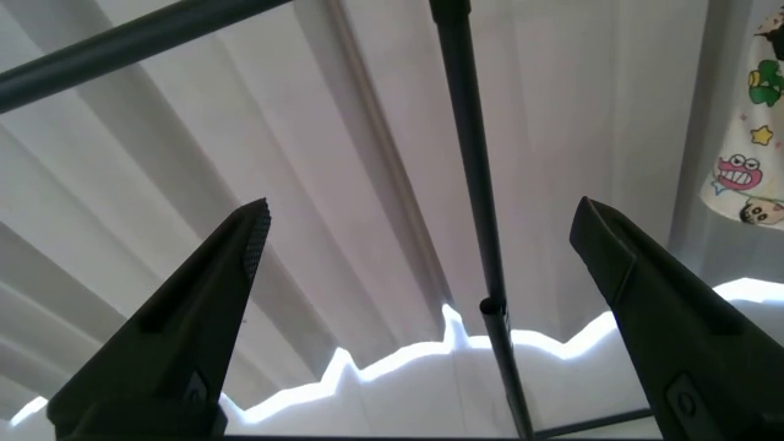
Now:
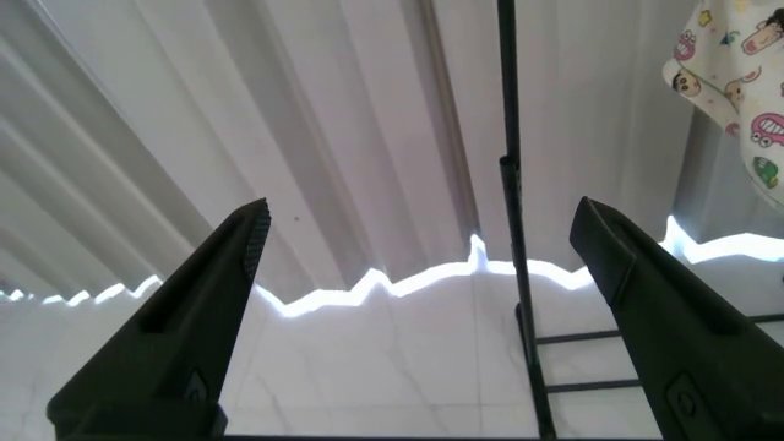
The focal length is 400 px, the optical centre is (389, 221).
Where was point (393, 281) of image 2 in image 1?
[361, 367]
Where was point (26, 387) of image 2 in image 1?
out of view
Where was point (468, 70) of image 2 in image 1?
[421, 144]
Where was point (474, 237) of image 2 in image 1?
[446, 307]
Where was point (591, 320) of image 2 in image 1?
[595, 400]
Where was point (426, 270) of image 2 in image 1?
[397, 350]
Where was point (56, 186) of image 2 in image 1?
out of view
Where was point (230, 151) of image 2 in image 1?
[141, 263]
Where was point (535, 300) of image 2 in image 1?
[527, 384]
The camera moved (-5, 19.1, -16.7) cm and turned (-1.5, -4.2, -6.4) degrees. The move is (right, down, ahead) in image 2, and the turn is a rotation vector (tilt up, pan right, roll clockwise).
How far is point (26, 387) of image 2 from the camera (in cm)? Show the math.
Same point in image 1: out of view, so can't triangulate
Estimated depth ≈ 150.4 cm
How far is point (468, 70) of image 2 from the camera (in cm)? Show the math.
Same point in image 1: (421, 144)
Lens distortion: small
With the camera's turn undone = (421, 144) rotated by (1.5, 4.2, 6.4) degrees = (460, 138)
Parallax in y = 138 - 70 = 68 px
Pixels from centre = 138 - 221 = -83 px
Depth = (focal length × move down - pixels from centre × move ahead) / parallax = (400 × 19.1 - (-83) × (-16.7)) / 68 = (7640 - 1386.1) / 68 = 6253.9 / 68 = 92.0 cm
